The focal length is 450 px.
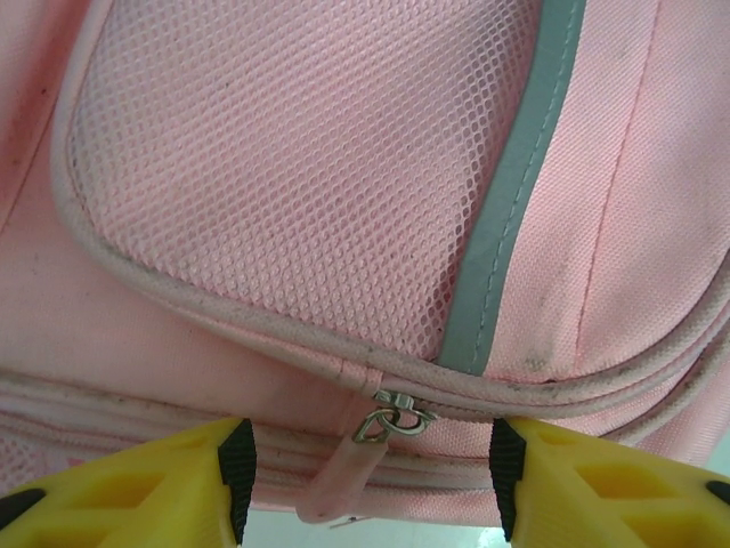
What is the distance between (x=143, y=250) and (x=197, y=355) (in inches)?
1.05

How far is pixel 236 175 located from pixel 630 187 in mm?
85

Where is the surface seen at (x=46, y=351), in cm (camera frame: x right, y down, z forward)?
(-6.7, 1.6, 9.3)

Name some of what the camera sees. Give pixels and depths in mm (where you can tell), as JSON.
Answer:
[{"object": "grey strip", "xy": [508, 206], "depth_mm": 90}, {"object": "mesh pocket", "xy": [308, 159]}]

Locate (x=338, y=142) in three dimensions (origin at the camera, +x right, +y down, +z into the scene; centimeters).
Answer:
(-0.5, -2.6, 8.9)

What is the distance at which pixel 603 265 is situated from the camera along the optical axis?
9.8 centimetres

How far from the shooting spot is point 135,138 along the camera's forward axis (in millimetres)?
84

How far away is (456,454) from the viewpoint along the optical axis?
0.331 feet

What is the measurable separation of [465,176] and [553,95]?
2.6 centimetres

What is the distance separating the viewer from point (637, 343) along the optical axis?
3.84 inches

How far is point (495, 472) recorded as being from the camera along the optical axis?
3.57 inches

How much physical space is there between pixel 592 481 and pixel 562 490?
0.039 ft

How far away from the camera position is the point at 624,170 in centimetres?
10.0

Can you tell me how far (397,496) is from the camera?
10.1 cm

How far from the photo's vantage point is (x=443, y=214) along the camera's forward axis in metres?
0.09
